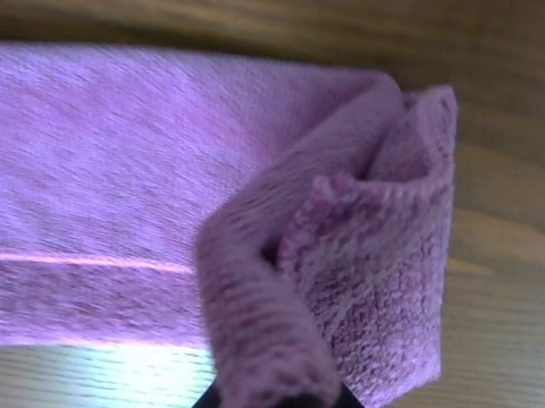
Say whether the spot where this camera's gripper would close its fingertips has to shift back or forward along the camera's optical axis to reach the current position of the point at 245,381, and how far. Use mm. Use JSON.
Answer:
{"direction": "back", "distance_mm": 35}

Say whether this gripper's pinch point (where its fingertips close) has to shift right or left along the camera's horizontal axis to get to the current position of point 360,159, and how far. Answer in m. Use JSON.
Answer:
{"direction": "right", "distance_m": 0.026}

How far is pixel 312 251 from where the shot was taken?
0.085 meters

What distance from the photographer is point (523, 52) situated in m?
0.135

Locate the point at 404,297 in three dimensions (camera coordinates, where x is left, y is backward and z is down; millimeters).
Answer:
(-38, -107, 27)

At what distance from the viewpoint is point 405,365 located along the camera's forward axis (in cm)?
11.6

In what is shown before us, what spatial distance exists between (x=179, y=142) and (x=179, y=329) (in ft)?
0.241

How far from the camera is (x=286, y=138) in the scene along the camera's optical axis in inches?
5.12

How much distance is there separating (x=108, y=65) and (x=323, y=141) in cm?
7.9

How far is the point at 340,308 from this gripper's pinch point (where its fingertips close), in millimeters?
20

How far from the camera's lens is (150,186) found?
133 millimetres

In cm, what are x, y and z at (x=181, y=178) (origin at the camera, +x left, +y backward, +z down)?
(3.3, -13.2, -0.9)

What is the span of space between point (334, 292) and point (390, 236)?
0.79 inches

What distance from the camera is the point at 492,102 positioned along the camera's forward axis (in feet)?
0.457

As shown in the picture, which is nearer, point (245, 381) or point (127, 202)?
point (245, 381)

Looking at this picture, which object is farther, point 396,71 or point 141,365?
point 141,365

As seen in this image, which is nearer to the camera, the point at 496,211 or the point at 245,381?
the point at 245,381

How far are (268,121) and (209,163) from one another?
0.084ft

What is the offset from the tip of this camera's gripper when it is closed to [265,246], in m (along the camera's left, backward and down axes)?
(0.001, 0.012, -0.025)

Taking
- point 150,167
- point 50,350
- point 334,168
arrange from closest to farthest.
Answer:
1. point 334,168
2. point 150,167
3. point 50,350

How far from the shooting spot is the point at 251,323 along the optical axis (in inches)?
2.69

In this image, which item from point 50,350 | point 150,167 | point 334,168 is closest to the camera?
point 334,168

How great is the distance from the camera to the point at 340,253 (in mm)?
89

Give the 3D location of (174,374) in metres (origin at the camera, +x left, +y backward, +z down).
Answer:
(0.043, -0.162, 0.076)

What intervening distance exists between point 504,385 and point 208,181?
16.1 centimetres

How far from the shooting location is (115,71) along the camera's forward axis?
0.411 feet

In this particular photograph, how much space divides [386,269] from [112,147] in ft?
0.329
